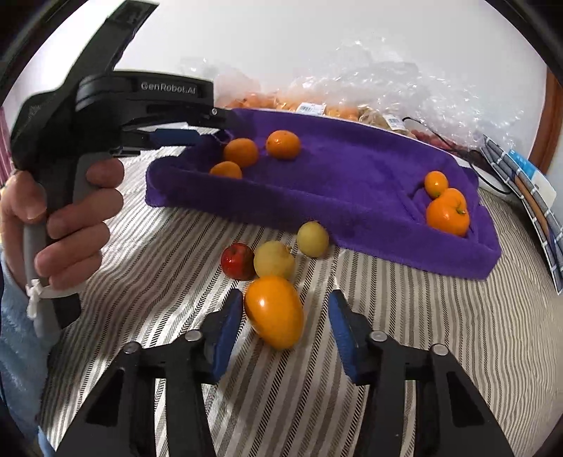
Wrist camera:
whether point 292,356 is farther from the viewer than point 157,242
No.
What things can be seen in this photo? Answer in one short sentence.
A hand holding a black gripper, several small round fruits, a purple cloth item, a striped cloth and some clear plastic bags are in view.
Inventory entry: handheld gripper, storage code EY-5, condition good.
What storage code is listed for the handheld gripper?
EY-5
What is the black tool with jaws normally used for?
Gripping and picking up objects
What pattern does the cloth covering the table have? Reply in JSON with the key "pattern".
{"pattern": "stripes"}
Camera-to-ribbed striped cloth seen at 405,299 range, in centimeters?
13.5
